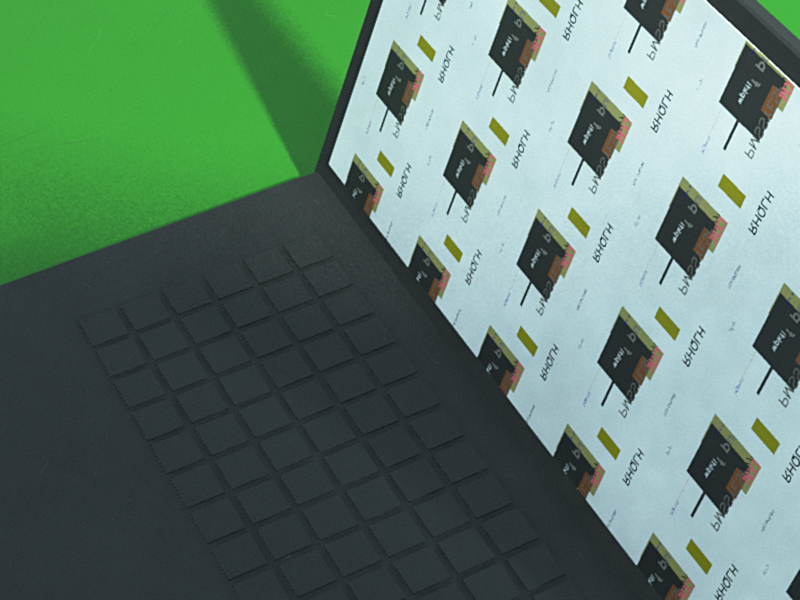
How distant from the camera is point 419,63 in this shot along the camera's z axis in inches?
30.80

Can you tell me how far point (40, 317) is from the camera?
796 mm

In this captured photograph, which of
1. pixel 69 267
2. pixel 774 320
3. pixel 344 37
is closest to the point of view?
pixel 774 320

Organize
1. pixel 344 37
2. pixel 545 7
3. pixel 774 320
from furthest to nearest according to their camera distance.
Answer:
pixel 344 37 > pixel 545 7 > pixel 774 320

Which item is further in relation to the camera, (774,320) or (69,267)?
(69,267)

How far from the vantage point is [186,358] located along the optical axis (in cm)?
77.9

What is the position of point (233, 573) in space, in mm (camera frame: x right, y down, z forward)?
(-62, 101, 704)

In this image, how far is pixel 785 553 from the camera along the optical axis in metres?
0.632

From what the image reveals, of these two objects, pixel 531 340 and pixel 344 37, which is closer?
pixel 531 340

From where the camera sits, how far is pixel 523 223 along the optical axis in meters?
0.734

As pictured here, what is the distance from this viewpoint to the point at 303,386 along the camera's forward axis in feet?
2.519

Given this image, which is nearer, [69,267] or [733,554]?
[733,554]

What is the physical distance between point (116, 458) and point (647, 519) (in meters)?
0.209

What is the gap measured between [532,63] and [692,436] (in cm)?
15.7

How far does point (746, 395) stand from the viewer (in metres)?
0.640

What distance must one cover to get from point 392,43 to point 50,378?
19.9 centimetres

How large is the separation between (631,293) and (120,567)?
0.215 metres

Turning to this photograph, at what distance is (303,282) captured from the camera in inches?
31.89

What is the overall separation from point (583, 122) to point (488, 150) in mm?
60

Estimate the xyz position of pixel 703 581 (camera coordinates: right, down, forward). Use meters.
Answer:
(0.107, 0.099, 0.667)

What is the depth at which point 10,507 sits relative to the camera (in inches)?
28.61

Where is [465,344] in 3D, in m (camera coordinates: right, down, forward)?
(0.027, 0.018, 0.775)

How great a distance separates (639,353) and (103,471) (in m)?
0.214
